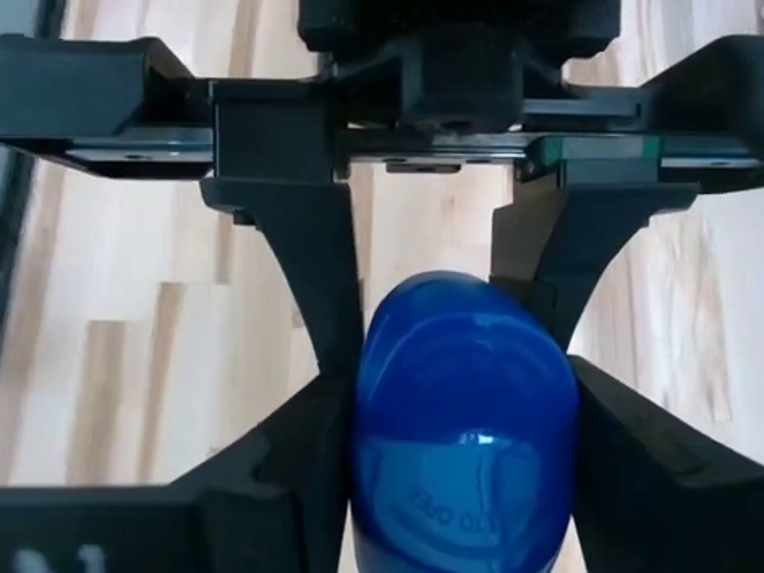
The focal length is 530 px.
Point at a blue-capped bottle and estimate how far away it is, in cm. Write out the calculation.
Position in the image: (468, 389)
Edge pixels: (355, 427), (575, 427)
Span in the image = 575 - 355 = 220 px
Actual span ~ 3.5 cm
Depth = focal length * actual span / span in the image = 530 * 3.5 / 220 = 8.4 cm
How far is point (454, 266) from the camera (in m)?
0.323
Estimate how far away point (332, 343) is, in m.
0.116
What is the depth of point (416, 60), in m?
0.093
